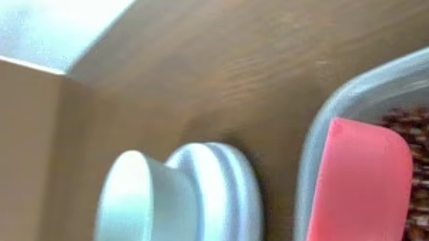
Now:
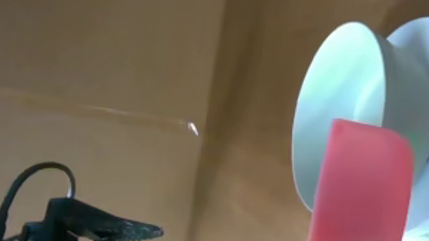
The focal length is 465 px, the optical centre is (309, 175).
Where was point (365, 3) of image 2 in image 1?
[166, 128]
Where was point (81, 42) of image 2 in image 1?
out of view
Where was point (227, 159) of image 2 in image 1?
out of view
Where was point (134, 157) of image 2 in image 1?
out of view
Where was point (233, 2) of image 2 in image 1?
[61, 123]
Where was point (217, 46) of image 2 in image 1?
[46, 165]
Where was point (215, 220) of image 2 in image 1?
out of view
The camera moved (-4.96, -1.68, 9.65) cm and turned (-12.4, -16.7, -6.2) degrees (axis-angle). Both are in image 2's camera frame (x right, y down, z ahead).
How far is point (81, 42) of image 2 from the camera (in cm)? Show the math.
Same point in image 1: out of view, so can't triangulate
Depth ≈ 94.9 cm
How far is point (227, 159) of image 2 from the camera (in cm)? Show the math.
Same point in image 1: out of view, so can't triangulate
Depth ≈ 84.9 cm
